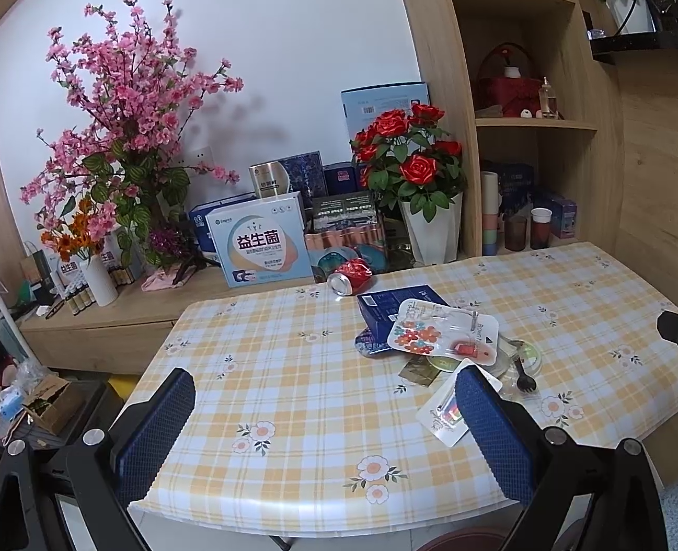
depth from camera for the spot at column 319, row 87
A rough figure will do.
That's 93 centimetres.
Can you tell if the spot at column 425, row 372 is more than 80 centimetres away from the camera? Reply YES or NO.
NO
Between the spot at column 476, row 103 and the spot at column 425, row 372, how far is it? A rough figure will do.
Straight line: 88 centimetres.
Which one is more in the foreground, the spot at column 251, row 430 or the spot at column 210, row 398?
The spot at column 251, row 430 is closer to the camera.
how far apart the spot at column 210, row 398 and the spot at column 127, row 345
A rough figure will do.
That's roughly 67 centimetres.
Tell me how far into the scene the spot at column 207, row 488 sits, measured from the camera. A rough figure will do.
That's 33 centimetres.
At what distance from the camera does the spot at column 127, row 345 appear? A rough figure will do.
Estimated at 92 centimetres.
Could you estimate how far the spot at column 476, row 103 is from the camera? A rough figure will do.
Approximately 87 centimetres.
